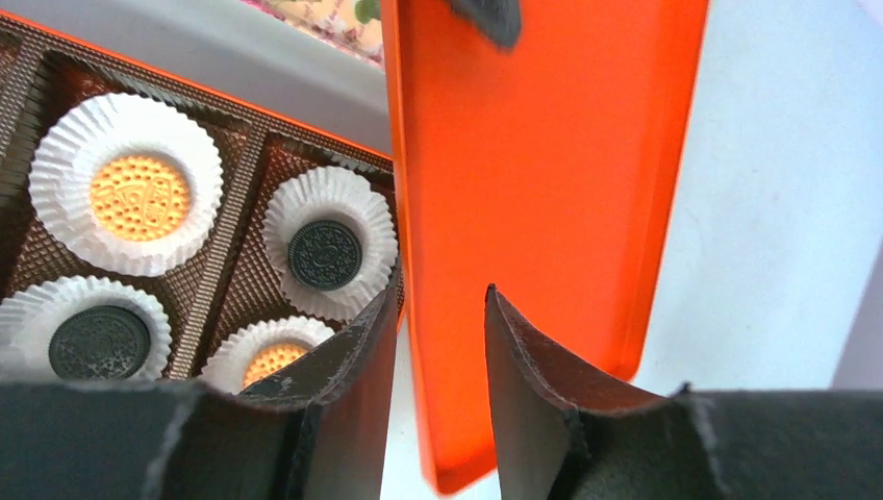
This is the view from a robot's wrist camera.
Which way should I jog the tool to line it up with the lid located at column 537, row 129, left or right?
right
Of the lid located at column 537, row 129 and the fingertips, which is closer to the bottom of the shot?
the fingertips
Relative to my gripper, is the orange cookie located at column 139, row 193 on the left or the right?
left
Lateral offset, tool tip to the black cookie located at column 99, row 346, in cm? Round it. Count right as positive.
-19
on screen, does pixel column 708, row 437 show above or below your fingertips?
below
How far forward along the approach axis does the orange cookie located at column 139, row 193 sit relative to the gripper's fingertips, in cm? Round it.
10
